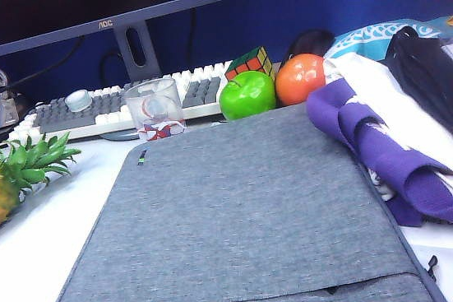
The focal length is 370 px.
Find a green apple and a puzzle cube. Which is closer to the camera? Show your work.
Green apple: at (247, 95), depth ~ 51.7 cm
Puzzle cube: at (248, 62), depth ~ 57.9 cm
Compare the depths: 51.7 < 57.9
Closer: green apple
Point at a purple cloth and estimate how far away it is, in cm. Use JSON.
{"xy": [396, 157], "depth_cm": 29.8}
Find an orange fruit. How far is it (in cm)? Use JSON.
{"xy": [301, 79], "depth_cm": 49.4}
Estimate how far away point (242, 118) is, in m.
0.513
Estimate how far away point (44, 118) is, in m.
0.737
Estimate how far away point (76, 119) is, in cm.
69.3
